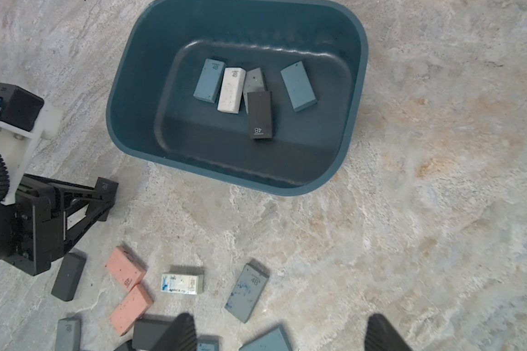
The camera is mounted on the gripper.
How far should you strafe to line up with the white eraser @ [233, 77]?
Left 5.5 cm
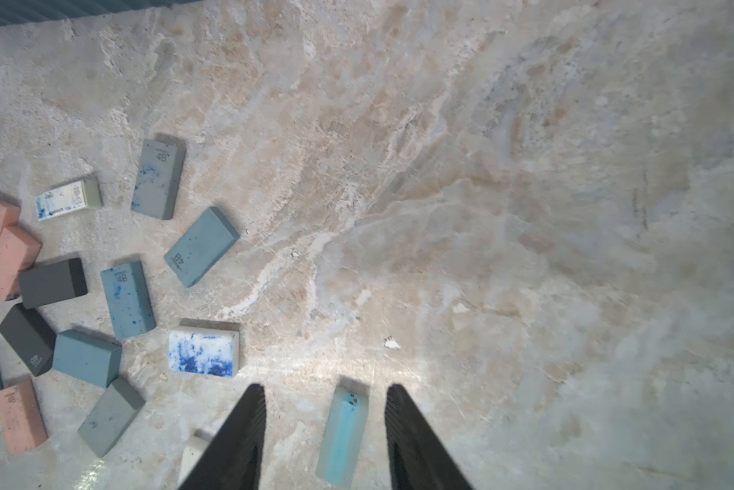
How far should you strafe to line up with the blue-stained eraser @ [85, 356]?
Left 16.4 cm
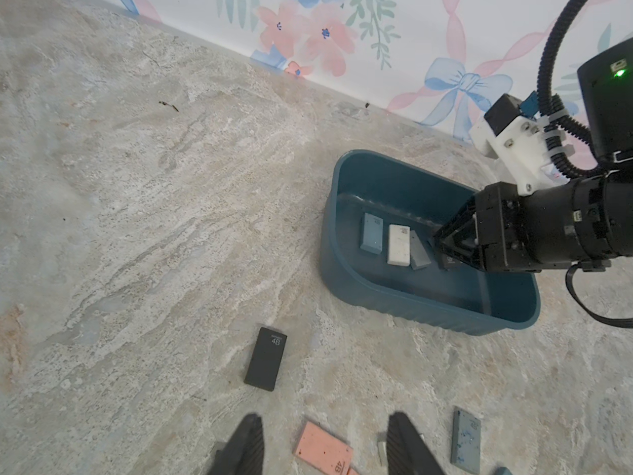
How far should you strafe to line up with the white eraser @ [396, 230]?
Right 8.1 cm
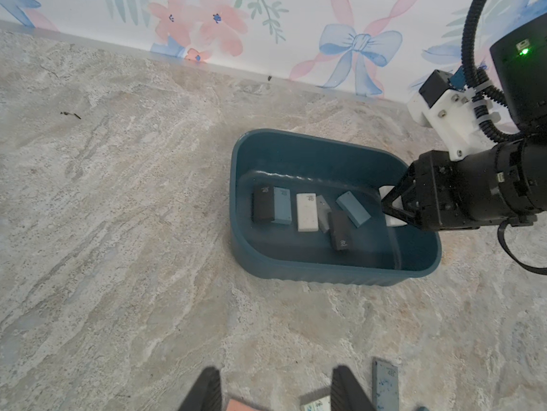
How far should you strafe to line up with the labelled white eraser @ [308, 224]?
Right 3.6 cm
